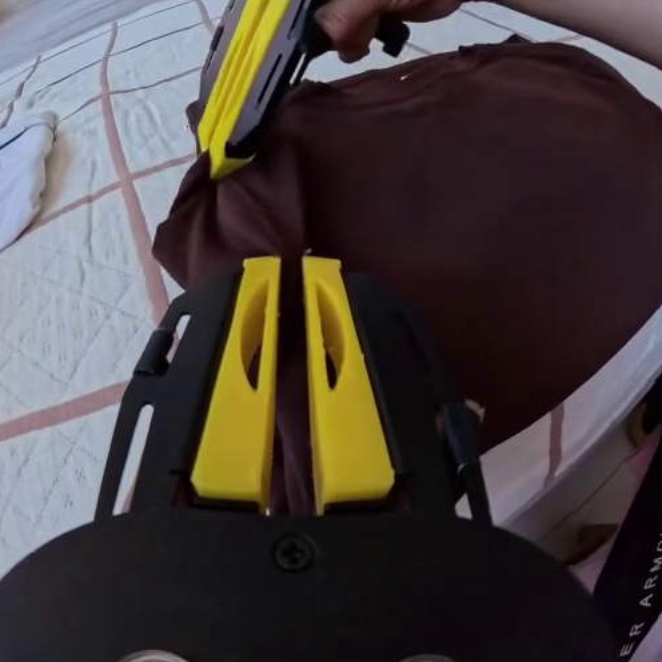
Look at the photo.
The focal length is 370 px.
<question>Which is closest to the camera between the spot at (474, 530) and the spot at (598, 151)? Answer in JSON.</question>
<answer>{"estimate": "spot at (474, 530)"}</answer>
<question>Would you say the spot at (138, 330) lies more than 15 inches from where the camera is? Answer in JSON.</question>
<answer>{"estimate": false}</answer>
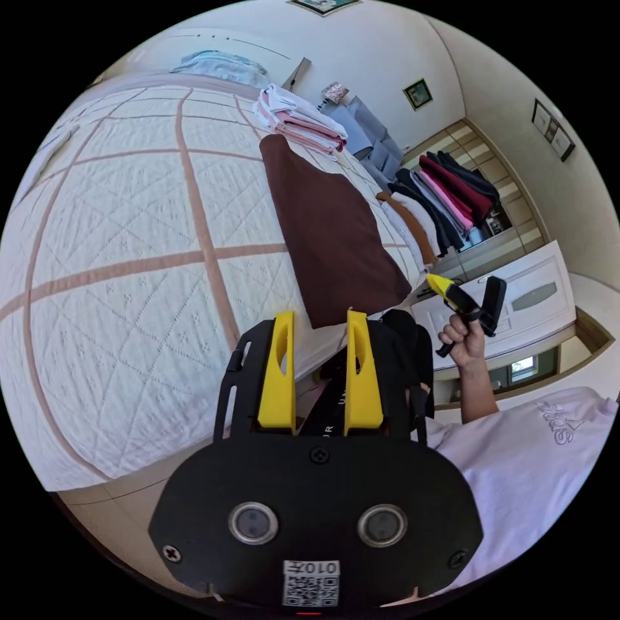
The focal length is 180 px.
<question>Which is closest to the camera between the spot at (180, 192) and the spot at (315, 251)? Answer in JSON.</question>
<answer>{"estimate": "spot at (180, 192)"}</answer>
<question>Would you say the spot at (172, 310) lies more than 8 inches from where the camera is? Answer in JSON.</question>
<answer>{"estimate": false}</answer>
